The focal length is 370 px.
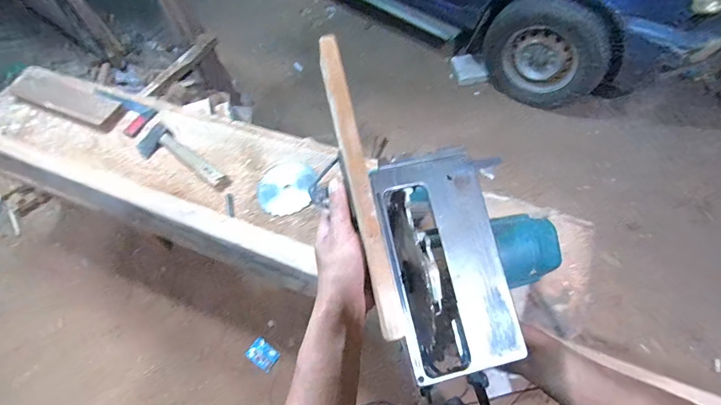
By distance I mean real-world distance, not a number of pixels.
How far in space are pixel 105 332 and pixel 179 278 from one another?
38.0cm

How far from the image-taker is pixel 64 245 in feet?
5.291

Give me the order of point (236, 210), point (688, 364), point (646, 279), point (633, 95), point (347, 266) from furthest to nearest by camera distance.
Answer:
point (633, 95)
point (646, 279)
point (688, 364)
point (236, 210)
point (347, 266)

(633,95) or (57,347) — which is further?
(633,95)

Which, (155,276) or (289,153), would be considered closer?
(289,153)

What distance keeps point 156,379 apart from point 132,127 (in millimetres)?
949

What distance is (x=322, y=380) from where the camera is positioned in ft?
1.097

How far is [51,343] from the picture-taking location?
4.938 ft

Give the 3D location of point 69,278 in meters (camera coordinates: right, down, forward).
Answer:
(-1.254, 0.330, 1.593)

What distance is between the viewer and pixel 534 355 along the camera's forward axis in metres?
0.459

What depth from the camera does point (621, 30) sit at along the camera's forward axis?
64.10 inches

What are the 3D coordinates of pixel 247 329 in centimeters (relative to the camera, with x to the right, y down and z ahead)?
(-44.4, 50.2, 144.8)

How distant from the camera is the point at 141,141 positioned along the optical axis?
1.164 meters

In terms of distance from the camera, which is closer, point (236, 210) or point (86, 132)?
point (236, 210)

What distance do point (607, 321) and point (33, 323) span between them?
2.338m

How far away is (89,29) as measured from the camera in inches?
85.03

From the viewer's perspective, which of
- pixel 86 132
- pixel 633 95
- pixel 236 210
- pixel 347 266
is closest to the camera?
pixel 347 266

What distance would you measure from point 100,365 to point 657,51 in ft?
8.948

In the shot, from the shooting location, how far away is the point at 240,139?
44.08 inches

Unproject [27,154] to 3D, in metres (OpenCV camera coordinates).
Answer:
(-0.944, -0.137, 1.053)

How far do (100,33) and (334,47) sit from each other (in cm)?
242.4

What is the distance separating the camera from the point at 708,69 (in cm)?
204.5

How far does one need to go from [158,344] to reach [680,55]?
2.519 meters
